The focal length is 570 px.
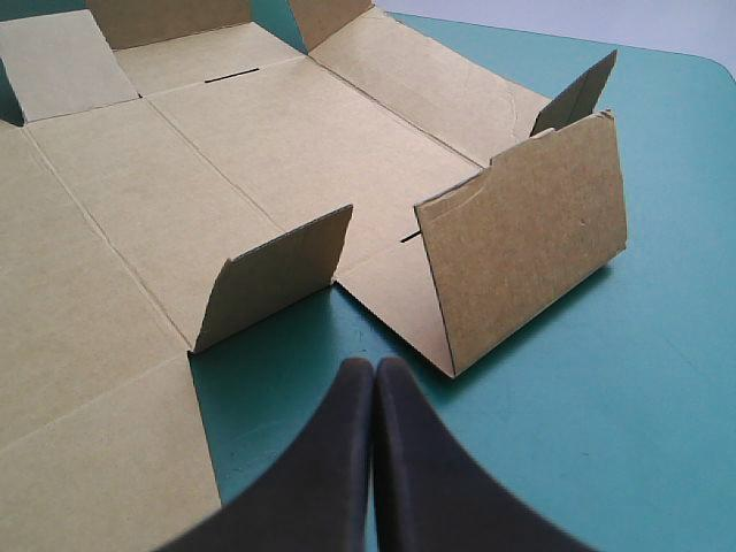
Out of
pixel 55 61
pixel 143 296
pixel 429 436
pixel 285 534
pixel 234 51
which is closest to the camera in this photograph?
pixel 285 534

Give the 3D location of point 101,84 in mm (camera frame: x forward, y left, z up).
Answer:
(491, 227, 141)

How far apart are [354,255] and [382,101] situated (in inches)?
8.34

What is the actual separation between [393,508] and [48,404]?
0.891 feet

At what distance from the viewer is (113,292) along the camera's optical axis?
33.9cm

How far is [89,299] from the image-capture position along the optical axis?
33.4cm

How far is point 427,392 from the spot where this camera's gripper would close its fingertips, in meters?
0.195

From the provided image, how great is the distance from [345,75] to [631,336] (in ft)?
1.178

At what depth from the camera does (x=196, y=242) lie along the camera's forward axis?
0.377 metres

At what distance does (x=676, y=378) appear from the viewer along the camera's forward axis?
1.092 feet

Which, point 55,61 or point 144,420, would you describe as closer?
point 144,420

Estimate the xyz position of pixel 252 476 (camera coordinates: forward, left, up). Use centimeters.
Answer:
(26.8, 5.3, -10.7)

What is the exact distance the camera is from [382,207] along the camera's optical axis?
421 millimetres

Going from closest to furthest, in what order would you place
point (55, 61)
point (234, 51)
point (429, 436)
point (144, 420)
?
point (429, 436), point (144, 420), point (55, 61), point (234, 51)

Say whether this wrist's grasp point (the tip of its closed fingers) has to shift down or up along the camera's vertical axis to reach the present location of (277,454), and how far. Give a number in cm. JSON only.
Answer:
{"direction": "down", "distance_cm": 6.7}

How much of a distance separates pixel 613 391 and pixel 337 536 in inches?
11.87

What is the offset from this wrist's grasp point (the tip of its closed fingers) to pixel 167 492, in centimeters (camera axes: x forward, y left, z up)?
(13.6, 9.1, -7.8)

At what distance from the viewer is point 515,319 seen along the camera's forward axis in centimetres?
33.1

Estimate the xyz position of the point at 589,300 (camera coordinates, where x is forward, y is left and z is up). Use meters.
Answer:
(0.371, -0.145, -0.034)

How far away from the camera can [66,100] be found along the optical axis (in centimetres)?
47.5

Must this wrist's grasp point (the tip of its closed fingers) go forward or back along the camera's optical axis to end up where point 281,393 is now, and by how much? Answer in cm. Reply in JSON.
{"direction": "forward", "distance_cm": 17.8}

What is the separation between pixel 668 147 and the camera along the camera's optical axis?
52.0 cm

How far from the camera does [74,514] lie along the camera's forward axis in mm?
248

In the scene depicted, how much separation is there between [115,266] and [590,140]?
0.300 m

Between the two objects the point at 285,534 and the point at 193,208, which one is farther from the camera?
the point at 193,208

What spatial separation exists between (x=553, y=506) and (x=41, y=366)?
266 mm

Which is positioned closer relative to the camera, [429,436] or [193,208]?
[429,436]
